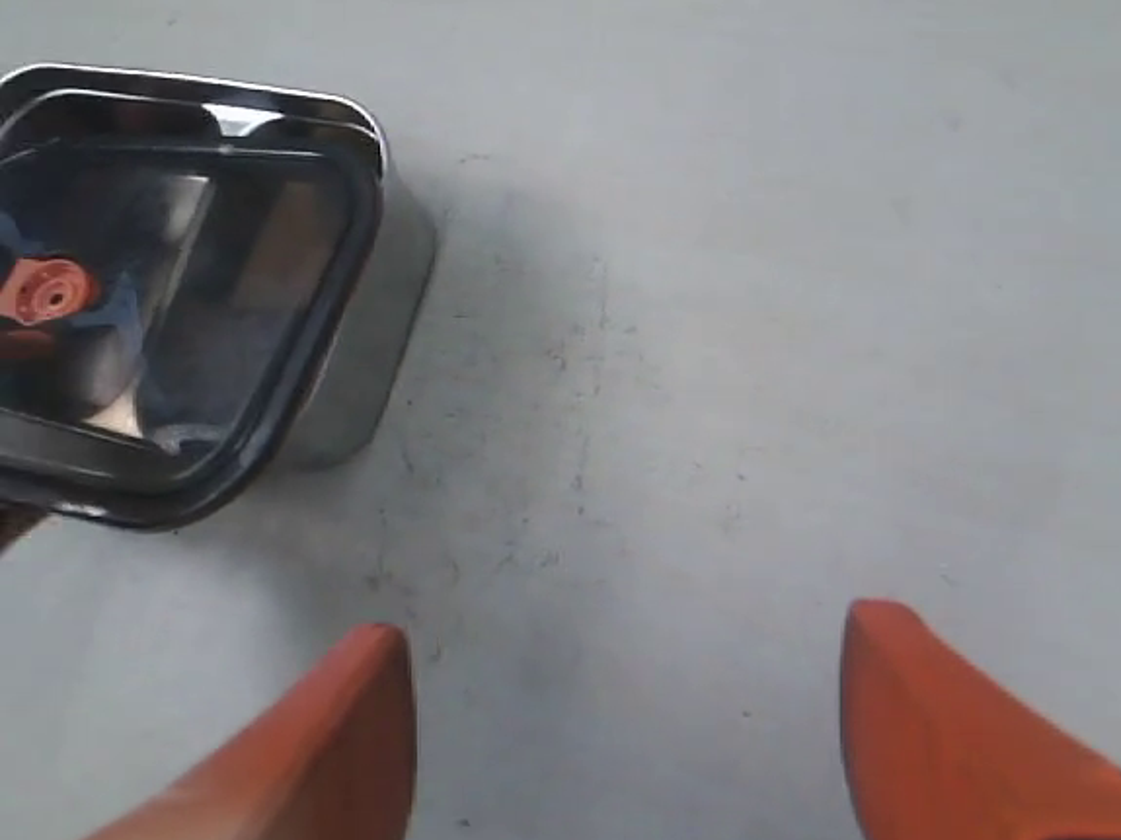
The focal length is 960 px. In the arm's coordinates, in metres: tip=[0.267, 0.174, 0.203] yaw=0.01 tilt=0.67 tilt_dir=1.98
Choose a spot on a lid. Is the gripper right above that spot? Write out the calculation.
Lid: at (180, 273)
Going straight down, the gripper lands at: (800, 689)
Error right in the image ~ -0.208 m
Error up in the image ~ 0.140 m
Image right, in the arm's axes = (cos(yaw), sin(yaw)) = (cos(0.01), sin(0.01)) = (1.000, 0.010)
Image up, in the arm's axes = (-sin(yaw), cos(yaw)) = (-0.010, 1.000)
Move = error right * image right + error up * image up = -0.208 * (1.000, 0.010) + 0.140 * (-0.010, 1.000) = (-0.209, 0.138) m
Target = tip + move = (0.267, 0.174) + (-0.209, 0.138) = (0.058, 0.312) m
Length of the move = sqrt((-0.209)**2 + 0.138**2) = 0.250 m
Lined up (within 0.02 m)? 0.250 >= 0.02, so no
